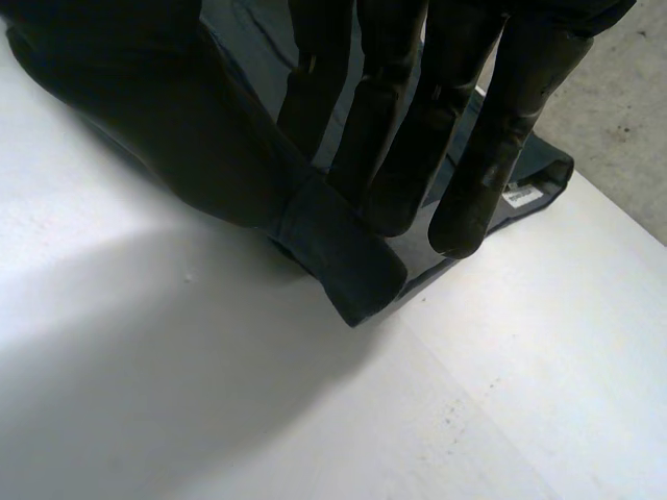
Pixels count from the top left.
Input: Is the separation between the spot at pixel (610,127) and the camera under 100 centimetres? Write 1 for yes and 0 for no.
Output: 1
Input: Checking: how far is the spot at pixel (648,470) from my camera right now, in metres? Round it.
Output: 0.21 metres.
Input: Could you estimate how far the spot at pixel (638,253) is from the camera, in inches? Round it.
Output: 18 inches.
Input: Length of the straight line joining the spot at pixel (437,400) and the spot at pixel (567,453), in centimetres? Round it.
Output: 7 centimetres.
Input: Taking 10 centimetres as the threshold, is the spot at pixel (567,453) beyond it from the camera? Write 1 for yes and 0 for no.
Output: 1
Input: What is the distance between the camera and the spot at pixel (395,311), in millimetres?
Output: 189 millimetres.
